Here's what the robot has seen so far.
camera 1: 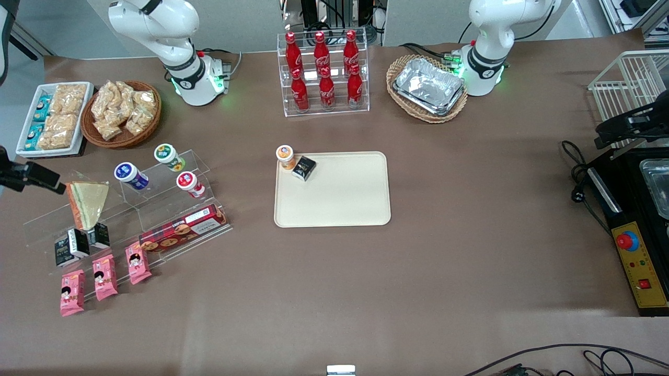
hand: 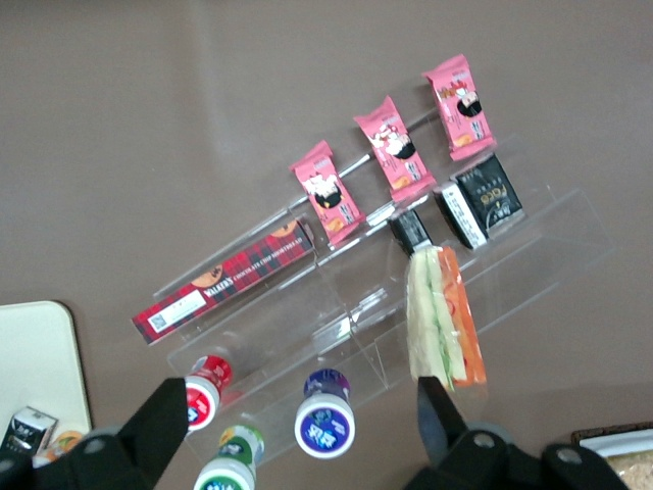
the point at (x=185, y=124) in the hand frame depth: 56 centimetres
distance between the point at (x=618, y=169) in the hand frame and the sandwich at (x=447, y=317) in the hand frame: 40 centimetres
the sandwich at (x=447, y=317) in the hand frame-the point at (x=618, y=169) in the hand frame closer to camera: the sandwich at (x=447, y=317) in the hand frame
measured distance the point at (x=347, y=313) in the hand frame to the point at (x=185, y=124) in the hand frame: 36 centimetres
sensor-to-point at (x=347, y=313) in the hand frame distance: 58 centimetres
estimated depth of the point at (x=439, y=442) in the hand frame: 11 centimetres
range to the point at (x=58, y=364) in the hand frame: 59 centimetres
